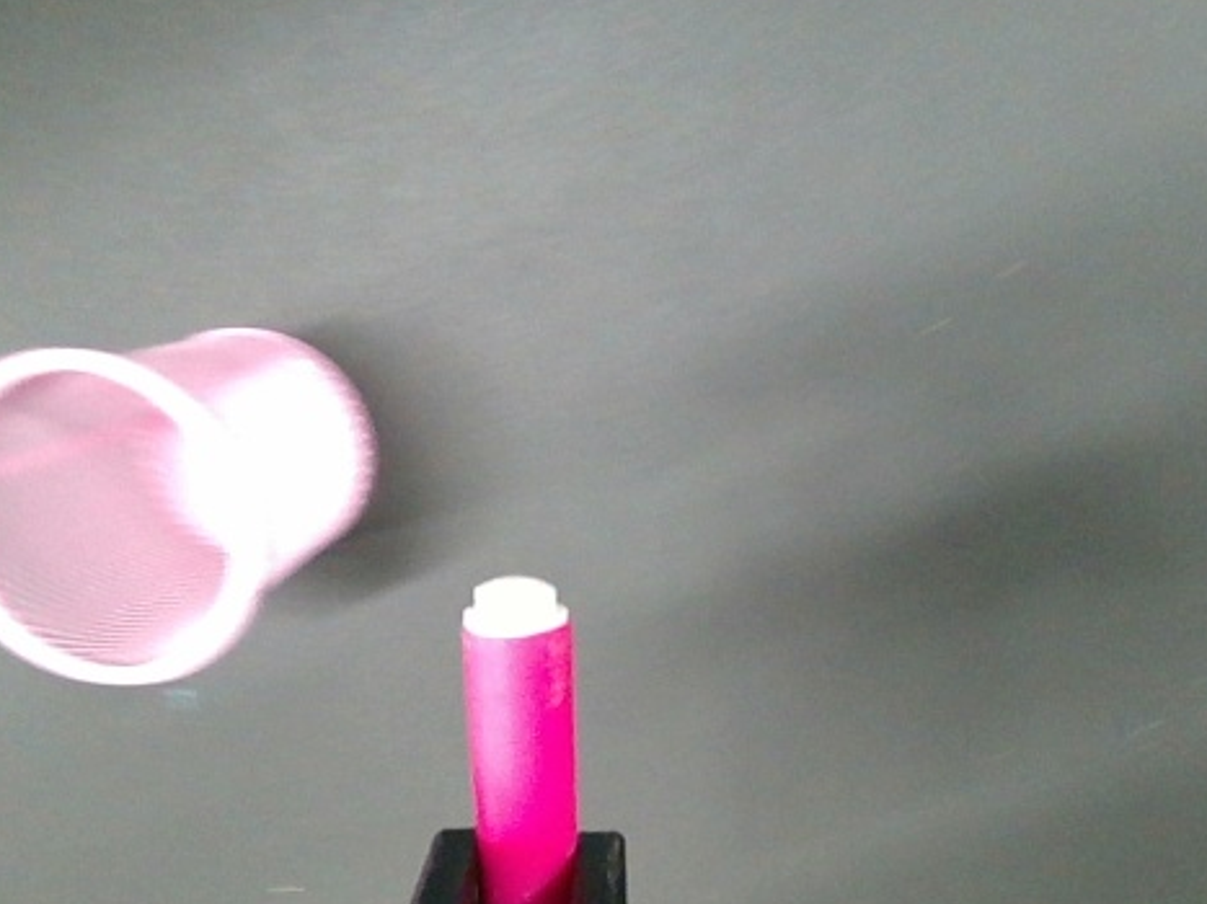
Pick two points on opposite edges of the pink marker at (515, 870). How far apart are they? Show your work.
True size: about 1.3 cm
Edge pixels: (482, 871), (575, 869)
Apparent size = sqrt((575 - 482)^2 + (871 - 869)^2) = 93 px
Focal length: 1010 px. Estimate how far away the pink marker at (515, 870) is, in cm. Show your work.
Depth = focal length * true size / apparent size = 1010 * 1.3 / 93 = 14.1 cm
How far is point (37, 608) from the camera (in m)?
0.284
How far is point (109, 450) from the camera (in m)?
0.314
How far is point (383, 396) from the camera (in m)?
0.330
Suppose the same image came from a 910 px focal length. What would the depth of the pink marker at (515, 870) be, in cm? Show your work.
Depth = focal length * true size / apparent size = 910 * 1.3 / 93 = 12.7 cm
